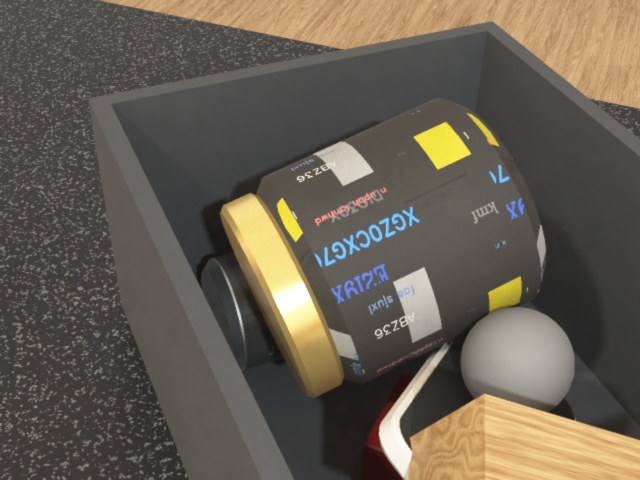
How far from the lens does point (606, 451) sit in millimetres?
261

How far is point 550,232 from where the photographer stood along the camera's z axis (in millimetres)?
437

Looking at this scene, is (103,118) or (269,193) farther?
(103,118)

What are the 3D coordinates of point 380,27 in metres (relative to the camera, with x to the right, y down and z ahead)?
(0.162, -0.568, 2.461)

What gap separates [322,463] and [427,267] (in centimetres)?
12.2

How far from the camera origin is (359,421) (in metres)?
0.408

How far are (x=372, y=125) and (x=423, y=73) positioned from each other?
35mm

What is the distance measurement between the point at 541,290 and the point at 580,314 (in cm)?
3.1

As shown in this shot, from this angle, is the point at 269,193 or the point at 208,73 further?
the point at 208,73

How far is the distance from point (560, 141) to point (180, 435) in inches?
8.24

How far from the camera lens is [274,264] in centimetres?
30.8

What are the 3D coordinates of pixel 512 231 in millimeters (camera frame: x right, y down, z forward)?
(66, -3, 316)

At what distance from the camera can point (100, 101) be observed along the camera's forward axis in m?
0.389

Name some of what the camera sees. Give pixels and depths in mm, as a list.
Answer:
- jar (387,244): 308 mm

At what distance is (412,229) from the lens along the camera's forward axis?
1.015 ft

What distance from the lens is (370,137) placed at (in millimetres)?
333

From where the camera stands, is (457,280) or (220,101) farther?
(220,101)

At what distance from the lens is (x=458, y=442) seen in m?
0.256
